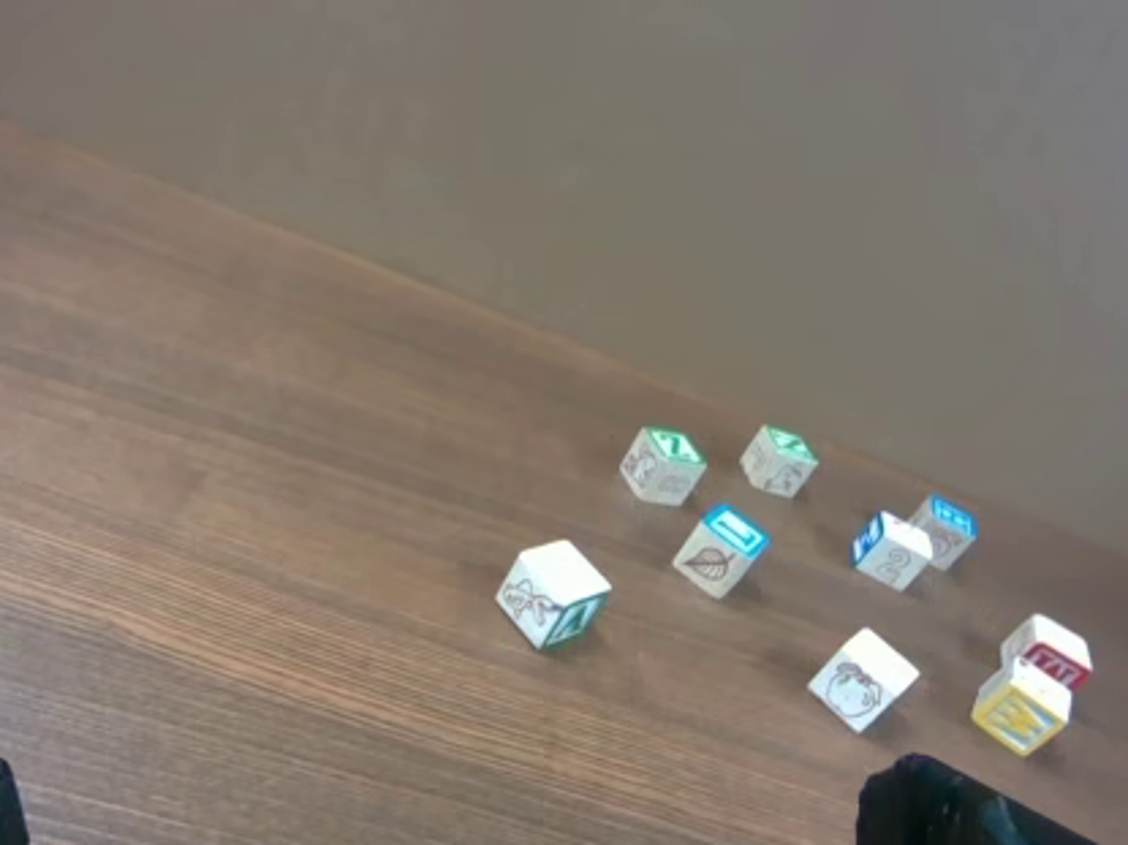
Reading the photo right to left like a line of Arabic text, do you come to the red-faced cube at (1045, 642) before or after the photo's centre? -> before
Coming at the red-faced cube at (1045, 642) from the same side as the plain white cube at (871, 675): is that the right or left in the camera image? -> left
